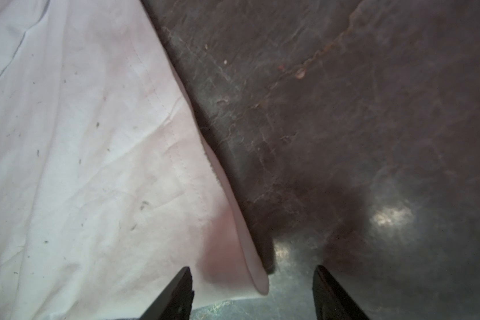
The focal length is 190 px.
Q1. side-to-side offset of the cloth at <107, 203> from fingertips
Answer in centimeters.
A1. left: 10.5

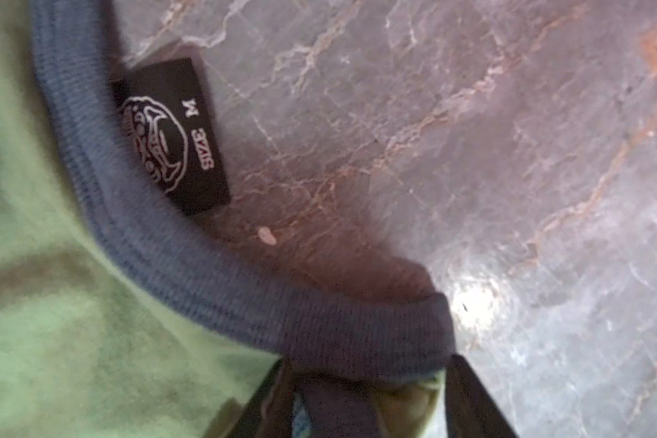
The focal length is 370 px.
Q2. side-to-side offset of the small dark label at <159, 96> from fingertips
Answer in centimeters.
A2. left: 5.5

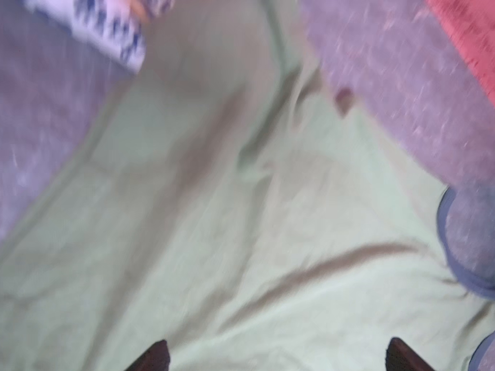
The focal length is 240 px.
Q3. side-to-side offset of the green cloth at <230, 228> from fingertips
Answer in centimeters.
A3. left: 4.3

